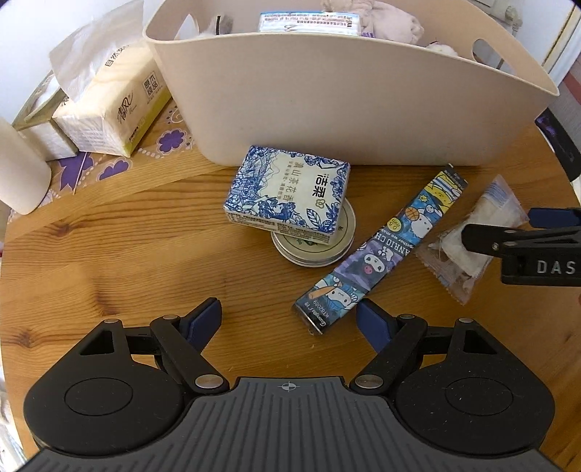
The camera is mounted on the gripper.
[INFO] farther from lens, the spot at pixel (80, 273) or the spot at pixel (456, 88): spot at pixel (80, 273)
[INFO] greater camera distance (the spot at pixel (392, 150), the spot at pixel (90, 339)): spot at pixel (392, 150)
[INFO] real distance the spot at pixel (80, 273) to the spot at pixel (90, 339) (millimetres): 135
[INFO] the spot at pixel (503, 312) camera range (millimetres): 161
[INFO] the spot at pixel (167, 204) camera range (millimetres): 189
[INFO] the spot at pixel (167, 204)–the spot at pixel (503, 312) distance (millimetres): 280
